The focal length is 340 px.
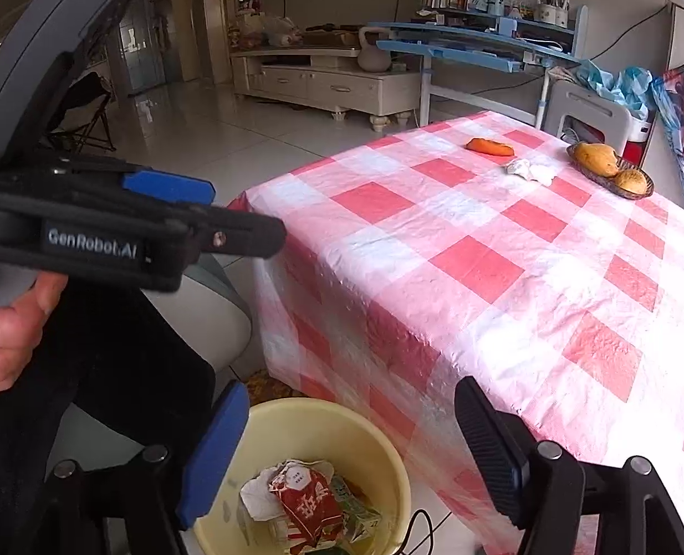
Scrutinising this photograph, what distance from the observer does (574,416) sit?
0.141m

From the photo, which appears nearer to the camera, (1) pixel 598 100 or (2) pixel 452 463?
(2) pixel 452 463

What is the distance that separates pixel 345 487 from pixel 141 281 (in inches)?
18.10

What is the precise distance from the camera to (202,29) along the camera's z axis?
119.06 inches

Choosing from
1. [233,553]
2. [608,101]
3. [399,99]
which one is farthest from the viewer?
[399,99]

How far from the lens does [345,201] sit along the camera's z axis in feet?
0.977

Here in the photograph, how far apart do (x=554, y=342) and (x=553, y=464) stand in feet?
0.481

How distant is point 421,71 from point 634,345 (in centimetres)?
163.8

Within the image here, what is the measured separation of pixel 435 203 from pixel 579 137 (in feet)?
3.769

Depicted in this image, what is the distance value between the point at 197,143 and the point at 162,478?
2026mm

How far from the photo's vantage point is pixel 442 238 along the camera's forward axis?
0.849ft

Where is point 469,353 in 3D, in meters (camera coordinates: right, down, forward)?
(0.071, 0.042, 0.178)

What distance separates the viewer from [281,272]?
12.50 inches

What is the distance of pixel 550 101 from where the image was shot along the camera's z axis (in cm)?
100.2

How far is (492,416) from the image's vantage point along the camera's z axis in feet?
0.269

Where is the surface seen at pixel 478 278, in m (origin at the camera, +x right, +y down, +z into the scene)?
(0.095, 0.000, 0.225)

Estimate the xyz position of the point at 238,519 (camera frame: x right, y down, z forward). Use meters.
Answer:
(-0.134, 0.301, 0.334)

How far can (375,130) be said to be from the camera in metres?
1.621

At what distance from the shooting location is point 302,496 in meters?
0.389

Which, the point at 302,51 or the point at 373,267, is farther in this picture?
the point at 302,51

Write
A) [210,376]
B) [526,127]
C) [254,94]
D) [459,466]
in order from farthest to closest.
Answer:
[254,94]
[526,127]
[210,376]
[459,466]

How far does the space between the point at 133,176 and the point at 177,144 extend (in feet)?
6.552
